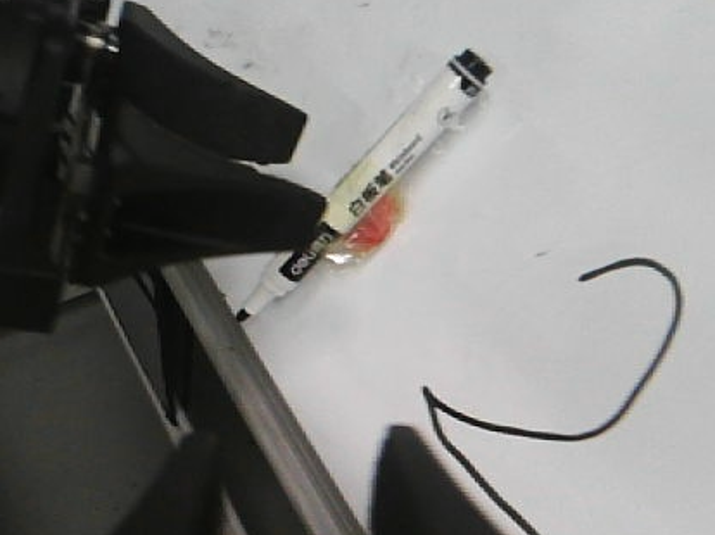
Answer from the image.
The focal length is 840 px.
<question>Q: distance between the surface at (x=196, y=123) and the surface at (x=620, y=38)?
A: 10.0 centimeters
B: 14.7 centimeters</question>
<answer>B: 14.7 centimeters</answer>
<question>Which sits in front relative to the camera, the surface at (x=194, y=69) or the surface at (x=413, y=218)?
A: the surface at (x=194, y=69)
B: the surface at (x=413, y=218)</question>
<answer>A: the surface at (x=194, y=69)</answer>
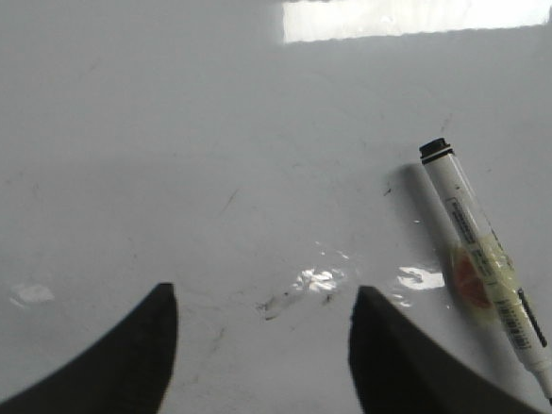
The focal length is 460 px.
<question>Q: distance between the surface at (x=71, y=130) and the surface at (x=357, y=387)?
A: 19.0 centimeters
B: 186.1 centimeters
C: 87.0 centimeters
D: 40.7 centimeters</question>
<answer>A: 19.0 centimeters</answer>
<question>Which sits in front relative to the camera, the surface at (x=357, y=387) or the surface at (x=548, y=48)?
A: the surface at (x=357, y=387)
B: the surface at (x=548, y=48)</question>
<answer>A: the surface at (x=357, y=387)</answer>
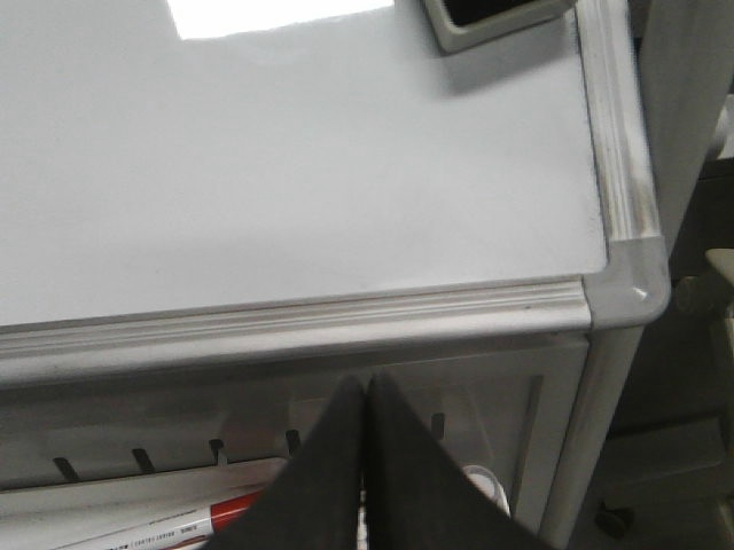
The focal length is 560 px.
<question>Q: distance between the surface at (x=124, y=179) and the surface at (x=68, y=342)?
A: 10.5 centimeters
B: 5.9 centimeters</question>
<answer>B: 5.9 centimeters</answer>
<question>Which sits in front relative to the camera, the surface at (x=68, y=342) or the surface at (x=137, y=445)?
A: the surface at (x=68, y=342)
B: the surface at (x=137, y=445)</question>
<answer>A: the surface at (x=68, y=342)</answer>
